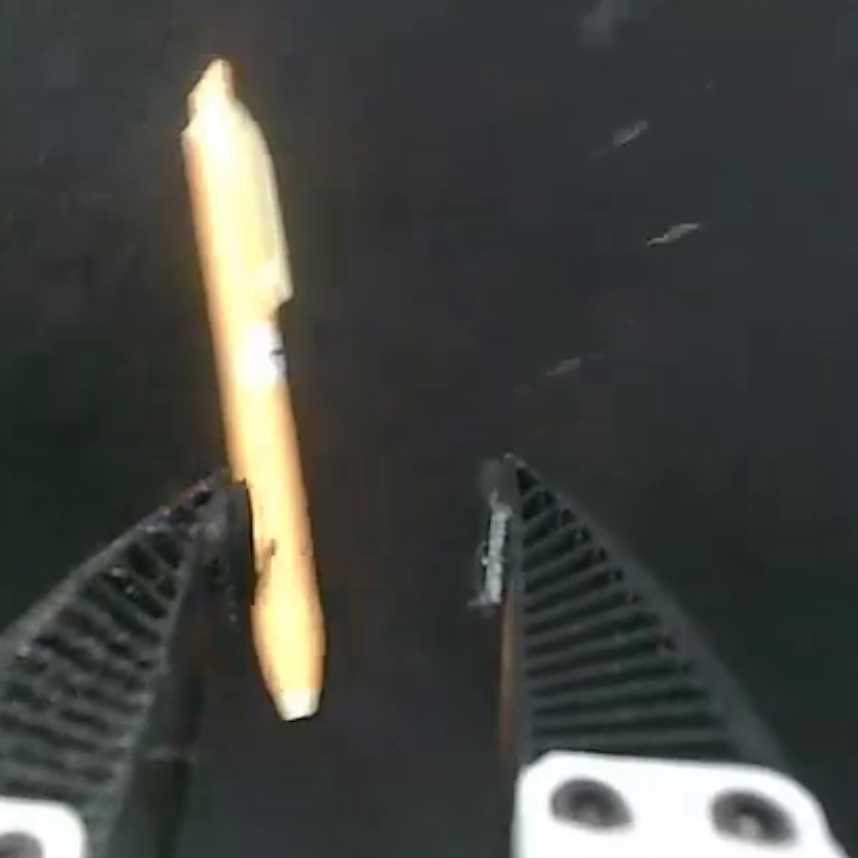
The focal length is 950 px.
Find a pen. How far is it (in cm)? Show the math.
Pixel: (247, 391)
Edge pixels: (215, 62), (309, 714)
Span in the image = sqrt((309 - 215)^2 + (714 - 62)^2) = 659 px
True span ≈ 15.0 cm
Depth = focal length * true span / span in the image = 950 * 15.0 / 659 = 21.6 cm
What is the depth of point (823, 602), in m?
0.213
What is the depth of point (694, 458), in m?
0.218
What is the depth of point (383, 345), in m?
0.216
